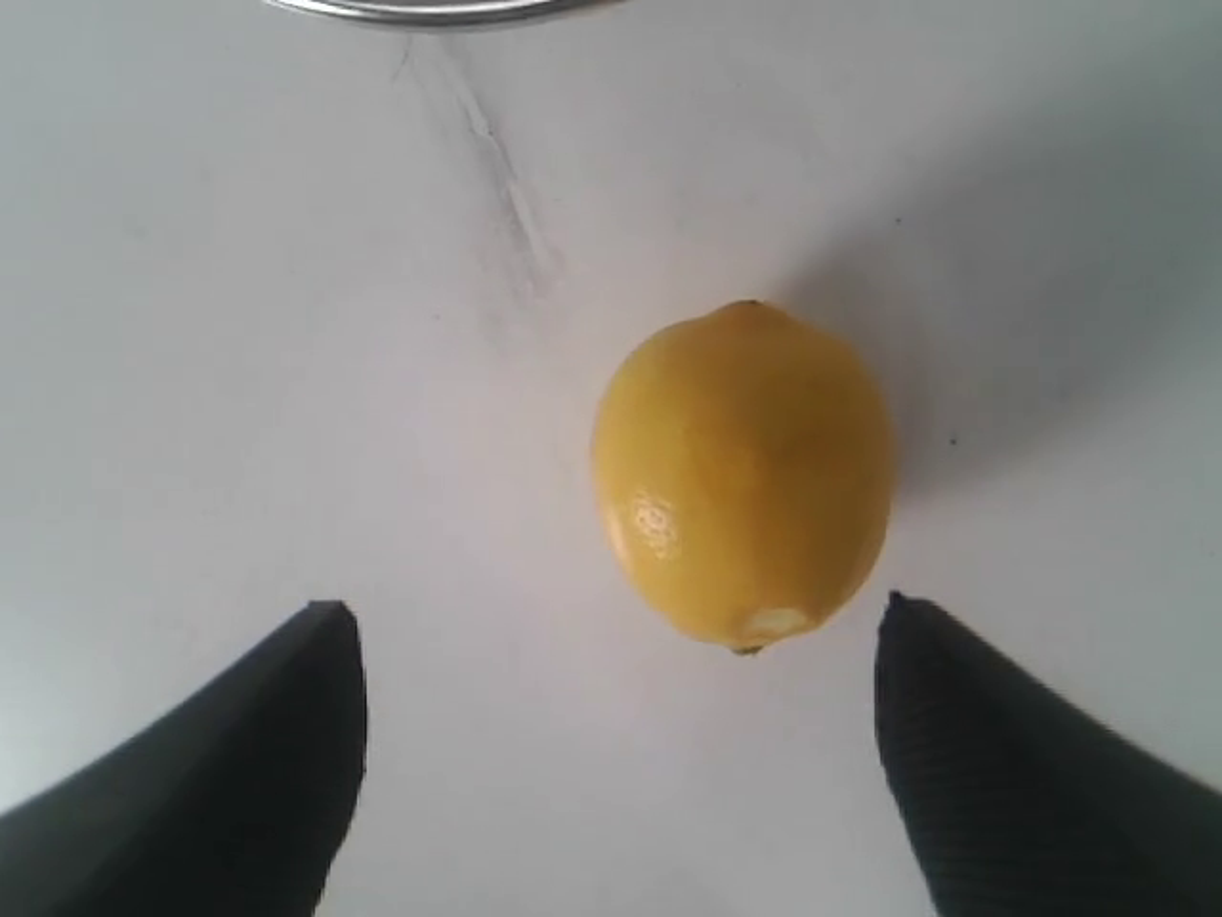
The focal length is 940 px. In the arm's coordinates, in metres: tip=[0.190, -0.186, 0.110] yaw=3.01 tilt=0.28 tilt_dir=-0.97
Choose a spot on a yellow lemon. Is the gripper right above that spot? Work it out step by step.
Yellow lemon: pixel (743, 474)
Spot straight below the gripper: (666, 559)
Gap right in the picture ≈ 0.013 m
Gap up in the picture ≈ 0.017 m
Picture right, in the arm's axes = (cos(yaw), sin(yaw)) = (cos(3.01), sin(3.01)) = (-0.991, 0.131)
Picture up, in the arm's axes = (-sin(yaw), cos(yaw)) = (-0.131, -0.991)
Move = gap right × picture right + gap up × picture up = 0.013 × (-0.991, 0.131) + 0.017 × (-0.131, -0.991) = (-0.015, -0.015) m
New position = tip + move = (0.190, -0.186) + (-0.015, -0.015) = (0.175, -0.201) m
Distance to move = √((-0.015)² + (-0.015)²) = 0.021 m
Lined up (within 0.02 m)? 0.021 ≥ 0.02, so no
